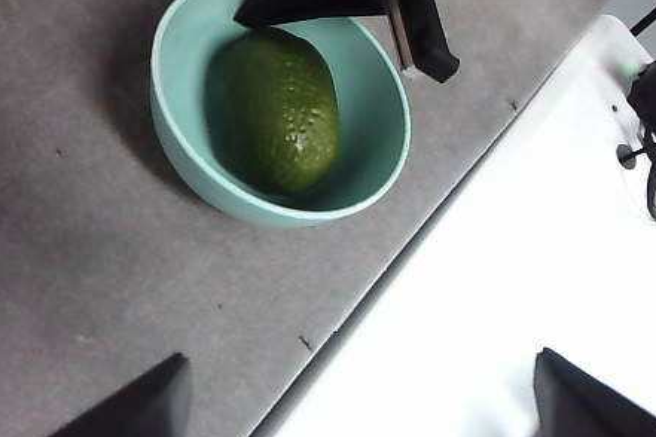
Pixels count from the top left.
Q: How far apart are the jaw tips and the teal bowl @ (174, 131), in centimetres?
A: Approx. 17.4 centimetres.
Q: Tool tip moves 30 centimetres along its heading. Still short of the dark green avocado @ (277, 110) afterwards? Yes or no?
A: No.
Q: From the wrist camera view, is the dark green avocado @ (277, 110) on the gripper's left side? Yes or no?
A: Yes.
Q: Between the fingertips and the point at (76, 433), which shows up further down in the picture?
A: The point at (76, 433).
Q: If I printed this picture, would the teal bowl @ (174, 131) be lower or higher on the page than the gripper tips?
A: Higher.
